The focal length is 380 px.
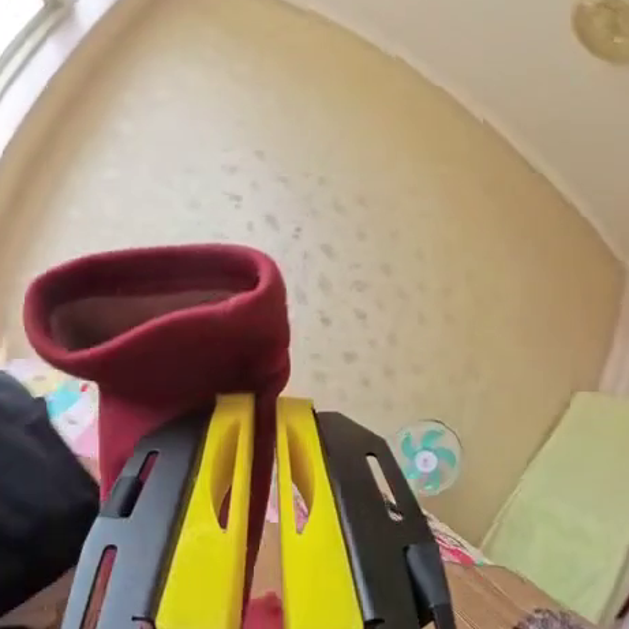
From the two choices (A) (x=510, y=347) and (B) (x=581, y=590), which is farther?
(A) (x=510, y=347)

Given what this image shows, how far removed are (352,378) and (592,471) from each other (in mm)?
1591

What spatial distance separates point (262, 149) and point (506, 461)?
2278 millimetres

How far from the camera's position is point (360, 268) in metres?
1.951

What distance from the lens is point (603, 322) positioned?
2.438m

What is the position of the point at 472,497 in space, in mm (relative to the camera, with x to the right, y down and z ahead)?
(1008, 1065, 2081)

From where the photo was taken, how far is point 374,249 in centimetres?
197.7

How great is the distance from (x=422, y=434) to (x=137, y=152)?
1932 millimetres

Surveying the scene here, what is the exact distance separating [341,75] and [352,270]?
44.28 inches

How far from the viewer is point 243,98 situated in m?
1.863

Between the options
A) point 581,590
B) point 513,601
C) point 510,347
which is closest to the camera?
point 513,601

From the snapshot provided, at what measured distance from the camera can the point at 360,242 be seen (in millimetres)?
1961

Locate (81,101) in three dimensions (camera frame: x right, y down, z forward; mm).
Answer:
(-1148, -1186, 1659)

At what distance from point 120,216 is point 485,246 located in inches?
76.49

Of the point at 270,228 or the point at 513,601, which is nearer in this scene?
the point at 513,601

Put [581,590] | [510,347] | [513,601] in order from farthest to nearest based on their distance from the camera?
[510,347] → [581,590] → [513,601]

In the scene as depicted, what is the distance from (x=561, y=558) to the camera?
1642 mm

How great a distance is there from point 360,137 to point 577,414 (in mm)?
2139

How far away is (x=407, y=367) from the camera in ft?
6.519

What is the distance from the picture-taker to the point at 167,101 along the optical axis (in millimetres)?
1773

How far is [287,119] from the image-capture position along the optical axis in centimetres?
190.9

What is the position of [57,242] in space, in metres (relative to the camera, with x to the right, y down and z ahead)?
(-1.197, -0.405, 1.591)

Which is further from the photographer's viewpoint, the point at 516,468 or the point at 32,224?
the point at 516,468
